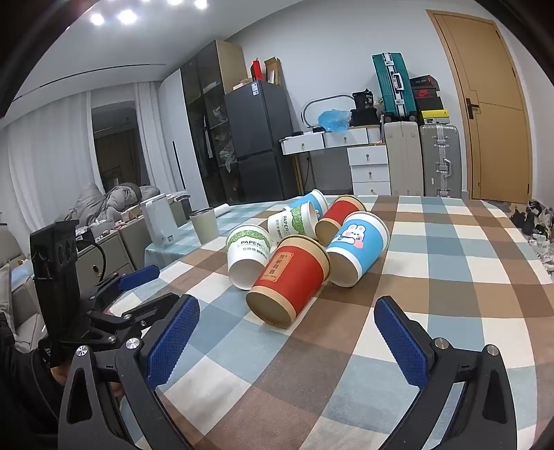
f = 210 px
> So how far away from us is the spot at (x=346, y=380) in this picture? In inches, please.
approximately 5.5 inches
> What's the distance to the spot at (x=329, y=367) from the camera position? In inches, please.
approximately 6.1 inches
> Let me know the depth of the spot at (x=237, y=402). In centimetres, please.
approximately 13.6 centimetres
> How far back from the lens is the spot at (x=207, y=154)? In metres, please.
approximately 3.027 metres
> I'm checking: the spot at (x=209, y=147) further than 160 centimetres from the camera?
yes
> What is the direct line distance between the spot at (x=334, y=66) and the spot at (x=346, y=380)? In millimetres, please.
approximately 2818 millimetres
